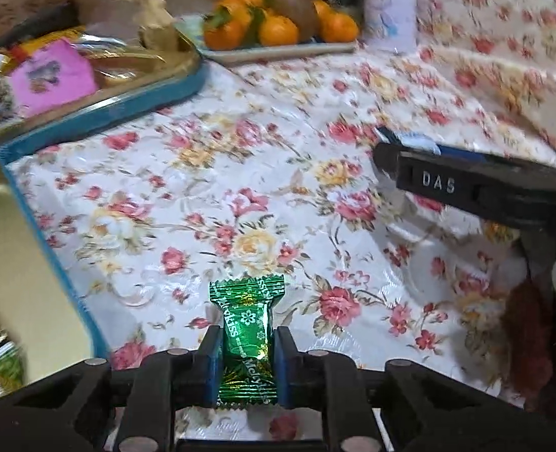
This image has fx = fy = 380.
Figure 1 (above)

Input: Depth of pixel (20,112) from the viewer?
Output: around 23.4 centimetres
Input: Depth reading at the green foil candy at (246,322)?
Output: around 14.8 centimetres
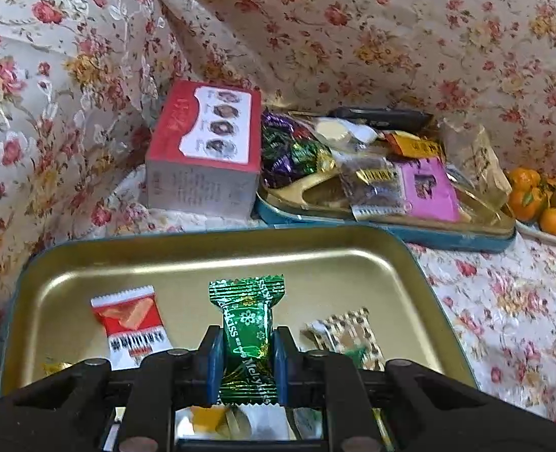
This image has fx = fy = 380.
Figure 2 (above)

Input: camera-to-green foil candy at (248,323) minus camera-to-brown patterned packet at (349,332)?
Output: around -10.8 centimetres
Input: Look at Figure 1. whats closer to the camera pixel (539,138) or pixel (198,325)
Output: pixel (198,325)
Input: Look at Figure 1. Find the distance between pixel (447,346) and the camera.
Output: around 18.2 centimetres
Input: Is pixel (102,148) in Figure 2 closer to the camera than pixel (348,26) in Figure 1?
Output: yes
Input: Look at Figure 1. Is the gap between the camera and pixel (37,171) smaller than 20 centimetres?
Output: no
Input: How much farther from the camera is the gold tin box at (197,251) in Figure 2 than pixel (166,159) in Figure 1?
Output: 4.0 centimetres
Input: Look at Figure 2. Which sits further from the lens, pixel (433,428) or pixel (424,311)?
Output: pixel (424,311)
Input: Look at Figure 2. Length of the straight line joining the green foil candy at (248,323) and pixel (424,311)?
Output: around 19.1 centimetres
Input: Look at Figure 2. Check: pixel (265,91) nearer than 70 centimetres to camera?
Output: yes
